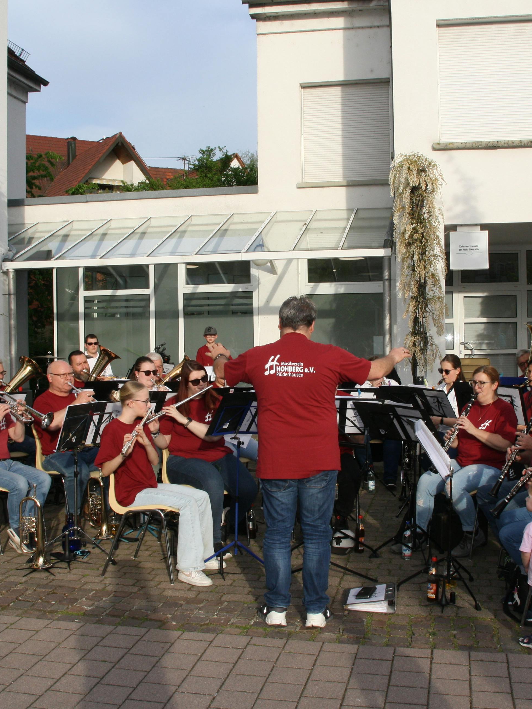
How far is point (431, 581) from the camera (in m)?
4.96
